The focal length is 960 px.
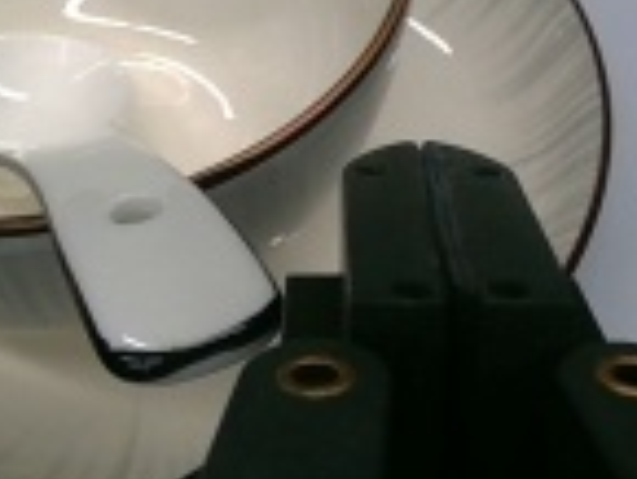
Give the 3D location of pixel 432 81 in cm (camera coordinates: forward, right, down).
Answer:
(21.3, 2.6, -3.6)

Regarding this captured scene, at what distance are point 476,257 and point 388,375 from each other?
0.018 meters

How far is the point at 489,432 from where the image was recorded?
3.18 inches

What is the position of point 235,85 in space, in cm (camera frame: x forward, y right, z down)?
(19.6, -1.7, -3.2)

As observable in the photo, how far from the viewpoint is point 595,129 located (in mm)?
178

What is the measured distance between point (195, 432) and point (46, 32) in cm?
9.1

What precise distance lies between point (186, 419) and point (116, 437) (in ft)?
0.039

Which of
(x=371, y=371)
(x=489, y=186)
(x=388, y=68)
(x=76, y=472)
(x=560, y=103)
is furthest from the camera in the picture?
(x=560, y=103)

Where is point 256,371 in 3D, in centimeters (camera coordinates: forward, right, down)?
(7.5, -0.5, 1.0)

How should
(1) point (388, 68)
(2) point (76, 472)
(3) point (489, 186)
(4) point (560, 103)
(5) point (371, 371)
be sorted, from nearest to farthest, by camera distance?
(5) point (371, 371) < (3) point (489, 186) < (1) point (388, 68) < (2) point (76, 472) < (4) point (560, 103)

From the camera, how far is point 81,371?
174 millimetres

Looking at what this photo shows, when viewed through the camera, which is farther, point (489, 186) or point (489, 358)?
point (489, 186)

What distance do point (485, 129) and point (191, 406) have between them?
0.283ft

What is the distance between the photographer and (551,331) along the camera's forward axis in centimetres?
7.9

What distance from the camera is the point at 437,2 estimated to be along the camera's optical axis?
0.218 m

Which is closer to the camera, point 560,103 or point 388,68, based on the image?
point 388,68

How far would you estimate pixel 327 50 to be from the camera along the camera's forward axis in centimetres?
17.8

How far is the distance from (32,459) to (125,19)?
0.302ft

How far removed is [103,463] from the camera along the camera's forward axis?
0.509 ft

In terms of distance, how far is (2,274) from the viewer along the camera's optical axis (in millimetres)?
124

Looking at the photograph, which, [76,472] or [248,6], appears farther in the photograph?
[248,6]

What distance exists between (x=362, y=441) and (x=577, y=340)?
0.023m

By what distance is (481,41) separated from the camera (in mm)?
210
